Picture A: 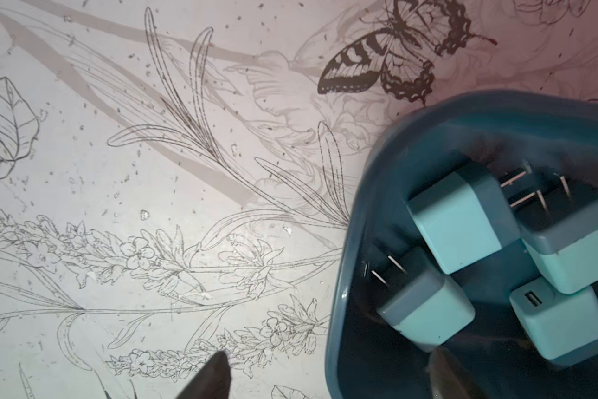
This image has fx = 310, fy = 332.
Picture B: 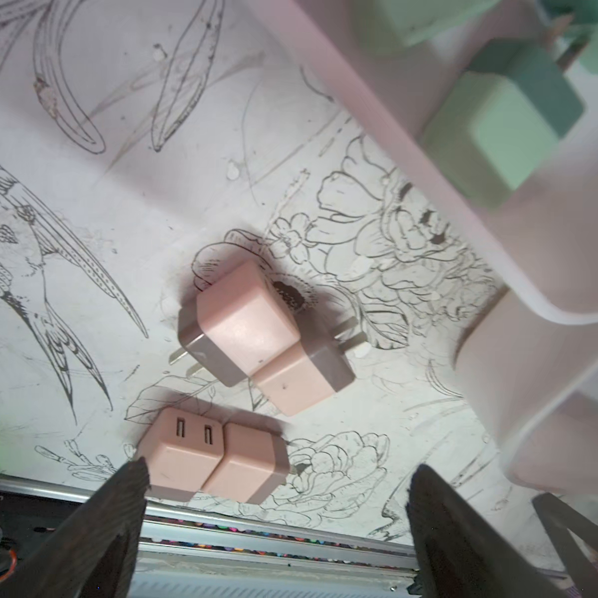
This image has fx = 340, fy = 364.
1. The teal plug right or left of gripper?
right
